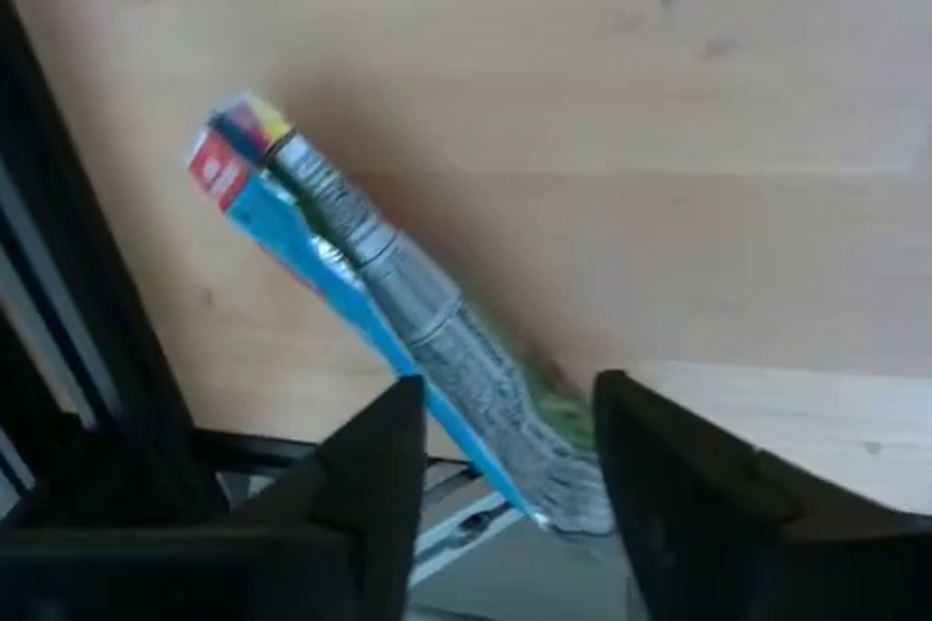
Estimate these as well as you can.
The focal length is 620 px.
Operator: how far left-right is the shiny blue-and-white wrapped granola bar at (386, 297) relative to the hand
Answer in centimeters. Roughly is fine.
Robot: left by 2 centimeters
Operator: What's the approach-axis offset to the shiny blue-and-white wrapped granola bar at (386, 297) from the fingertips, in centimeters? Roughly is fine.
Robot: around 3 centimeters
